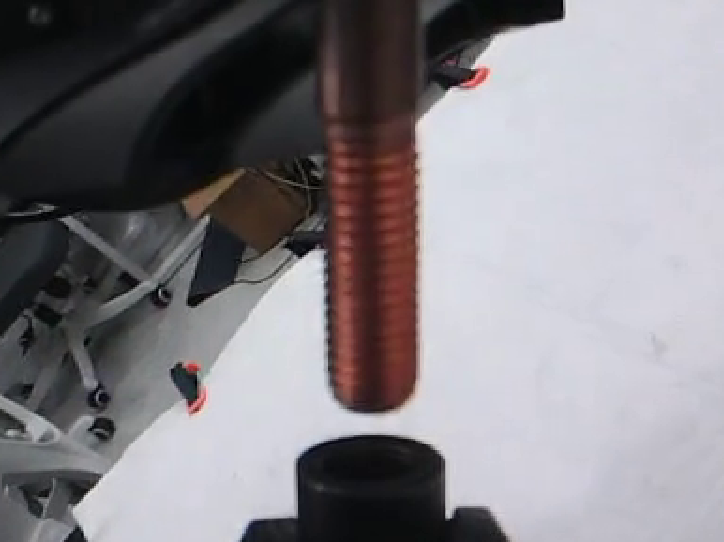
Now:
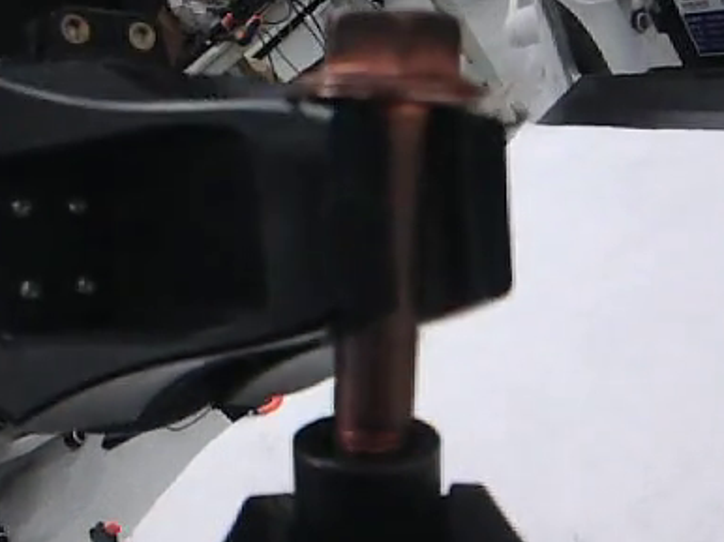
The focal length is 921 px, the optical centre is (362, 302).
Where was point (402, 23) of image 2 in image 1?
moved
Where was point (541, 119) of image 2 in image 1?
out of view
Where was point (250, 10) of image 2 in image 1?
out of view
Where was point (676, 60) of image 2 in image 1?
out of view
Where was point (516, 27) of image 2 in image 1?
out of view
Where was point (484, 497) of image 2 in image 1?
on the gripper
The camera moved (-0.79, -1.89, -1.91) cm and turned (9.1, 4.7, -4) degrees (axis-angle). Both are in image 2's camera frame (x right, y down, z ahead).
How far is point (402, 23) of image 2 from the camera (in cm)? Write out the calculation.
Match in image 1: it moved, so can't triangulate
Depth: about 9.1 cm
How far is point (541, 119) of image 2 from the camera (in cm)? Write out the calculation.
Match in image 1: out of view, so can't triangulate
Depth: about 79.5 cm
